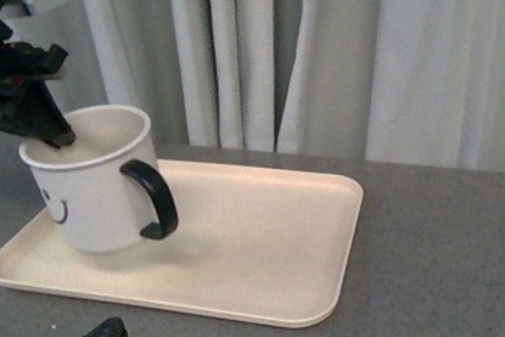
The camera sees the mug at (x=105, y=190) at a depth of 43.2 centimetres.
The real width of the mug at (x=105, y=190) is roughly 9.0 centimetres.
